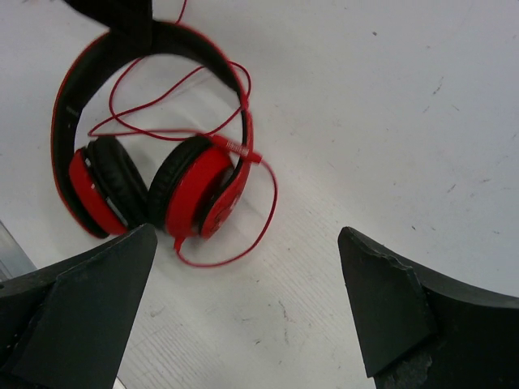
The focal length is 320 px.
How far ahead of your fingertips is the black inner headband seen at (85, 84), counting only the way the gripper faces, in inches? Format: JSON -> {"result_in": 6.5}
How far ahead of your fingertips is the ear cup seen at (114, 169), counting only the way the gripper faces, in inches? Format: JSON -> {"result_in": 3.4}
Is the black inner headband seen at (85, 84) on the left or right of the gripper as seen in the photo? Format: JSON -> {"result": "left"}
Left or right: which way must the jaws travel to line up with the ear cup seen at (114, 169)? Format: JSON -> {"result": "left"}
